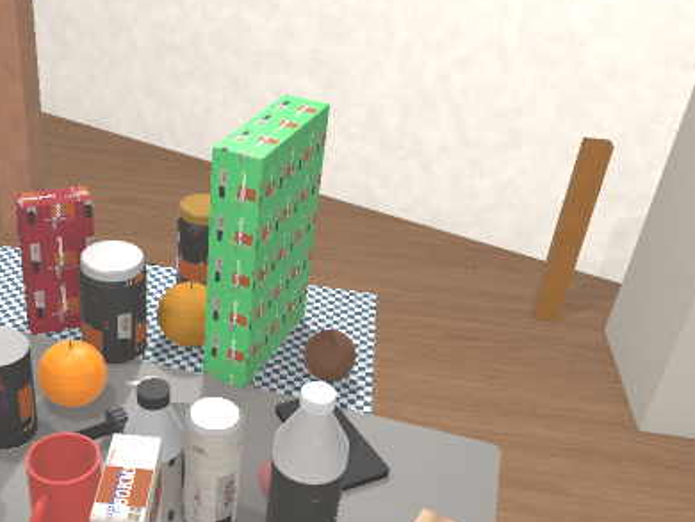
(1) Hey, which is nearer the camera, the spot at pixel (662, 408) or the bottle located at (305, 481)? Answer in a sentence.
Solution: Of the spot at pixel (662, 408) and the bottle located at (305, 481), the lower depth value goes to the bottle located at (305, 481).
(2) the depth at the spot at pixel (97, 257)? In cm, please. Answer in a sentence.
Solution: Along the camera's viewing axis, the spot at pixel (97, 257) is 98.0 cm out.
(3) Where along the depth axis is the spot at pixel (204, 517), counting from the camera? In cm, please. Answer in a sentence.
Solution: Measured from the camera, the spot at pixel (204, 517) is 80.7 cm away.
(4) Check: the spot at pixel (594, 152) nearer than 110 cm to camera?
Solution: no
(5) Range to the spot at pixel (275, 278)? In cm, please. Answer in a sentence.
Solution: The spot at pixel (275, 278) appears at a camera distance of 101.0 cm.
